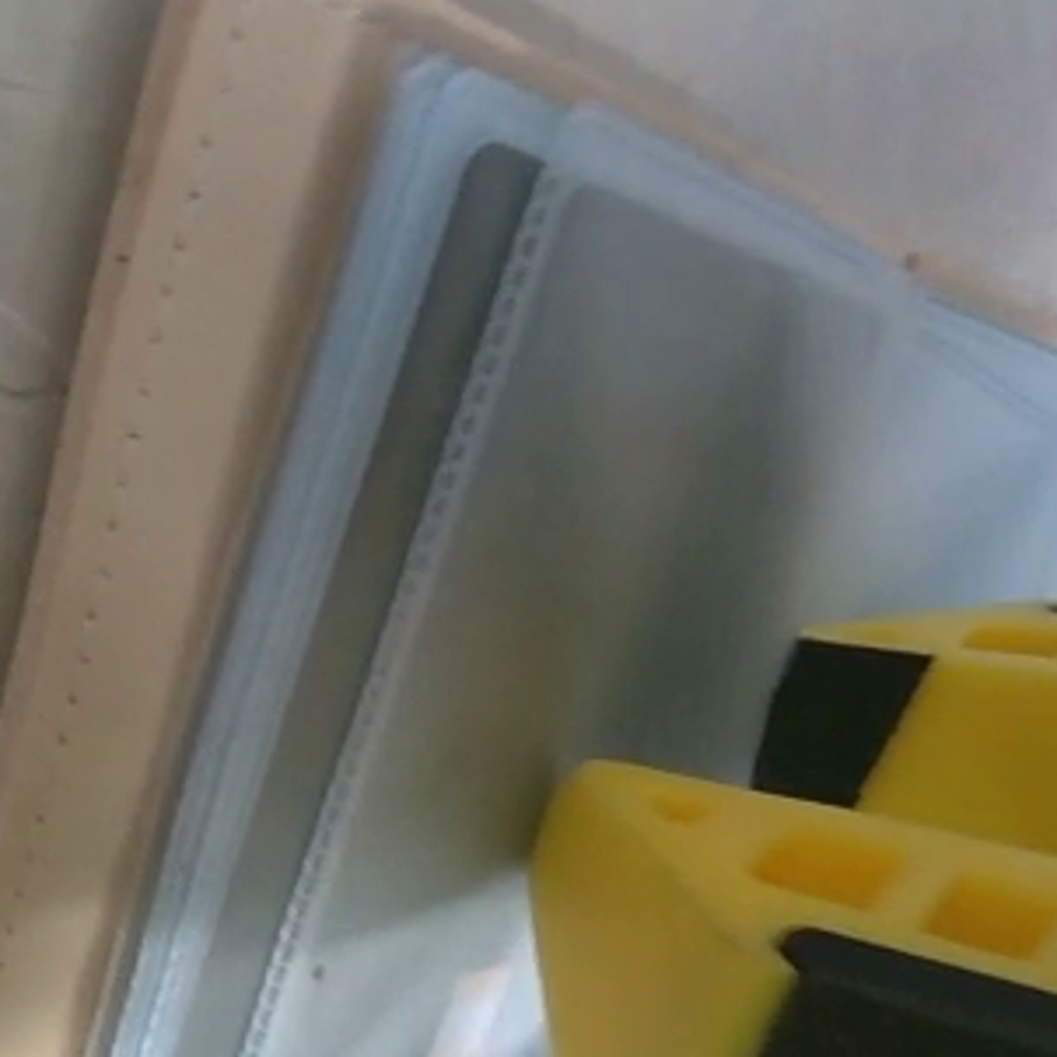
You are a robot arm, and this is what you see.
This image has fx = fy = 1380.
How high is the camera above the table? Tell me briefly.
It's 0.074 meters up.

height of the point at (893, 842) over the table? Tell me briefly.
It's 0.039 meters up.

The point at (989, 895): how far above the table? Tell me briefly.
It's 0.047 meters up.

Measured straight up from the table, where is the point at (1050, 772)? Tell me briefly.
It's 0.036 meters up.

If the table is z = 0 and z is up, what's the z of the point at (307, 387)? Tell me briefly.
Its height is 0.000 meters.

